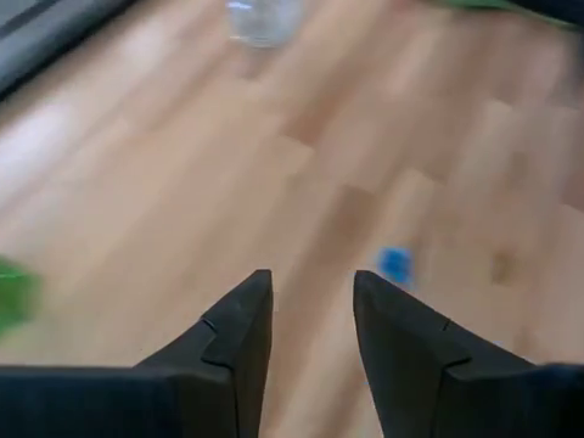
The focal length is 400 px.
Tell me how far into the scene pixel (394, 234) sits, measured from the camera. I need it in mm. 347 mm, roughly.
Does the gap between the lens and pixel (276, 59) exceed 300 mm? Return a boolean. True
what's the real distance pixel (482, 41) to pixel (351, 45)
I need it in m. Roughly 0.171 m.
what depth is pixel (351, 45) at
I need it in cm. It's 46.7 cm away.
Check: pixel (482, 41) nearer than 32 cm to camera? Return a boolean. False
